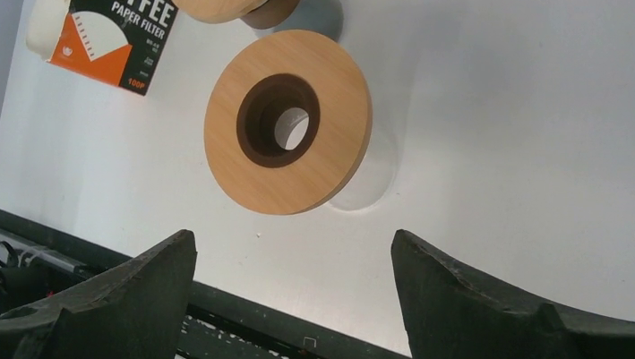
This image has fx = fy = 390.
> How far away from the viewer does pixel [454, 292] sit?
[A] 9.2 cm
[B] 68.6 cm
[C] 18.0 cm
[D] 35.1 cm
A
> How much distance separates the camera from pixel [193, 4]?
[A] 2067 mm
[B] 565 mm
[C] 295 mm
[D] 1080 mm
C
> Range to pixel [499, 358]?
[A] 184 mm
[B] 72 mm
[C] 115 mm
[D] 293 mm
B
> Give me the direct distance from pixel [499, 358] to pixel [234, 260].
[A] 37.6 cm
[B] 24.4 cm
A
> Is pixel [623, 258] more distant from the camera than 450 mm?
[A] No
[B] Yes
A
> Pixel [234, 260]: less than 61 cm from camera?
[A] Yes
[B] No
A
